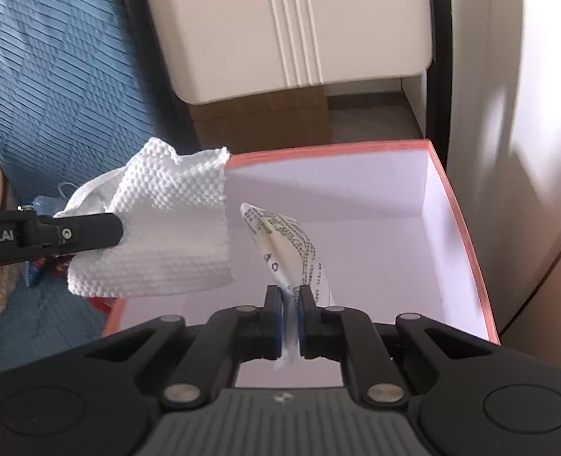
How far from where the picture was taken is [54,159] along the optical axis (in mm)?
459

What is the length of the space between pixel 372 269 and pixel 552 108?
28.7cm

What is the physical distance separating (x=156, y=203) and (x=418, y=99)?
1075 mm

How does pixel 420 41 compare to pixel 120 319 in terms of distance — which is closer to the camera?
pixel 120 319

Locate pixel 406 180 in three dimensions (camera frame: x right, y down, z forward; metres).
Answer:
(0.150, -0.056, 0.393)

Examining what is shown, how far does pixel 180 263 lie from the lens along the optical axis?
17.3cm

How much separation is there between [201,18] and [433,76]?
0.265 m

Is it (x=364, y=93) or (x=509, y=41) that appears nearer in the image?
(x=509, y=41)

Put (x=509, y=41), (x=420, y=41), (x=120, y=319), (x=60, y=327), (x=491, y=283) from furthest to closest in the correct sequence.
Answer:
1. (x=491, y=283)
2. (x=60, y=327)
3. (x=509, y=41)
4. (x=420, y=41)
5. (x=120, y=319)

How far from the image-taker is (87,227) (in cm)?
14.3

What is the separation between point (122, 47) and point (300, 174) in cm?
25.8

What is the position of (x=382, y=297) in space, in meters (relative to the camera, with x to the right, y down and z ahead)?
(0.113, 0.078, 0.369)

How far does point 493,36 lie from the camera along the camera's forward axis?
39.6 centimetres

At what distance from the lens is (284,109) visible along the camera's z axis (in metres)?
0.892

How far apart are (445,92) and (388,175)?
0.399 feet

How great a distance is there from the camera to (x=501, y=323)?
44.9 cm

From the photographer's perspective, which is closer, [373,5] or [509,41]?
[373,5]

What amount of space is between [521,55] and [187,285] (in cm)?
46.2

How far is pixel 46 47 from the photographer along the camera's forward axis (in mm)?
328

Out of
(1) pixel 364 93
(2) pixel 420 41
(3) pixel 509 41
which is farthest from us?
(1) pixel 364 93

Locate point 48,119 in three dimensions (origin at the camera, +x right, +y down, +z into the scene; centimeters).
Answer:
(-33.9, -15.2, 40.5)

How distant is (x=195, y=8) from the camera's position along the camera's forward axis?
0.305m

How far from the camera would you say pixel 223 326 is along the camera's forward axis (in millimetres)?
87
